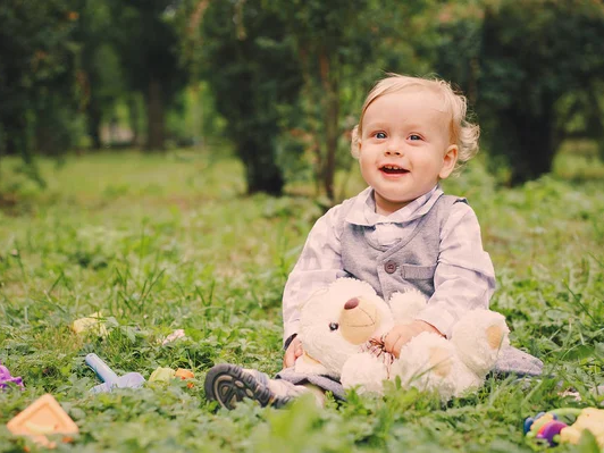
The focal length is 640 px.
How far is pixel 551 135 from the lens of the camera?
863cm

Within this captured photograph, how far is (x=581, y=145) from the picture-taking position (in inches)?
428

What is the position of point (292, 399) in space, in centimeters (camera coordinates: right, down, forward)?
(-3, 54, 201)

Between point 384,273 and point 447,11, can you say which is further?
point 447,11

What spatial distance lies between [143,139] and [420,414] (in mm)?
33047

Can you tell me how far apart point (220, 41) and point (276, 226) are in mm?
2693

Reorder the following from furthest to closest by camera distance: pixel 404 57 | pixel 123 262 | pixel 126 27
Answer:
pixel 126 27, pixel 404 57, pixel 123 262

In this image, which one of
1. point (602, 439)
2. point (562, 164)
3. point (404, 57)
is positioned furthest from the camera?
point (562, 164)

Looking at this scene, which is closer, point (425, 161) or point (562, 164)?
point (425, 161)

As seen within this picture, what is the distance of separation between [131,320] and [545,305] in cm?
194

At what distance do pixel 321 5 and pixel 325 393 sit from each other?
3.92 m

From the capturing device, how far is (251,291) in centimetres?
346

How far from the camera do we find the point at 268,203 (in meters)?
5.95

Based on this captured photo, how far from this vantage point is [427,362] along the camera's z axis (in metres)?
1.99

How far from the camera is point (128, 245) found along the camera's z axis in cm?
434

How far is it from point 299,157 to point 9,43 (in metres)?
3.32

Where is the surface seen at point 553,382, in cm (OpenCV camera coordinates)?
(83, 51, 210)

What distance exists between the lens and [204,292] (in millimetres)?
3327

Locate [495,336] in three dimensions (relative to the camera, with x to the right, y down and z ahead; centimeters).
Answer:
(63, 36, 208)

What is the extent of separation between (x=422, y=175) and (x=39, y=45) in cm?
586

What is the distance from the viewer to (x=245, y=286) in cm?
356

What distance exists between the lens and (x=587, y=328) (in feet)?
9.04

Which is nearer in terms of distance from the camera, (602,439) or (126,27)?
(602,439)
